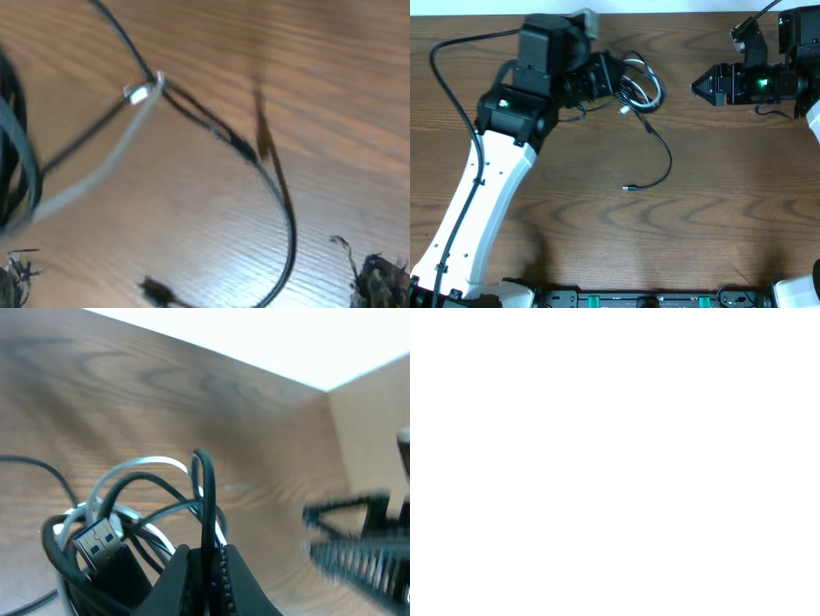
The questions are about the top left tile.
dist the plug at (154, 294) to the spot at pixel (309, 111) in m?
0.204 meters
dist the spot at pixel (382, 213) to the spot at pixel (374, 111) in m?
0.070 meters
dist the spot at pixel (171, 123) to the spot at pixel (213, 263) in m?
0.124 meters
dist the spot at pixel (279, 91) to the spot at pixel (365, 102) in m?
0.064 meters
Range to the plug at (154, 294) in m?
0.397 meters
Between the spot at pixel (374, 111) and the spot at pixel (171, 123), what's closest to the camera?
the spot at pixel (374, 111)
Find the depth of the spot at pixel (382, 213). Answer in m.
0.316 meters
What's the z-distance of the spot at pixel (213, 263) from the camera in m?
0.373 meters
